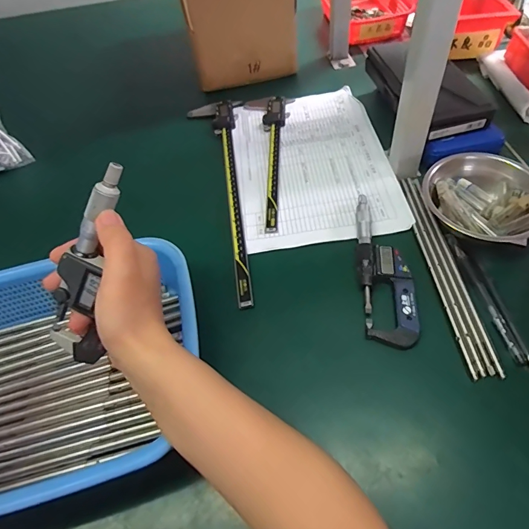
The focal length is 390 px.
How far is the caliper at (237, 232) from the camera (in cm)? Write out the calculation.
Edge pixels: (226, 100), (240, 308)
Actual size ≈ 28.9 cm
Apparent size = √((240 - 226)² + (308 - 100)²) = 208 px
Depth = focal length · actual size / apparent size = 390 · 28.9 / 208 = 54.2 cm
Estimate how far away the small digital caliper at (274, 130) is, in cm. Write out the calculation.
Edge pixels: (282, 97), (265, 233)
Actual size ≈ 20.1 cm
Apparent size = √((282 - 265)² + (233 - 97)²) = 137 px
Depth = focal length · actual size / apparent size = 390 · 20.1 / 137 = 57.2 cm
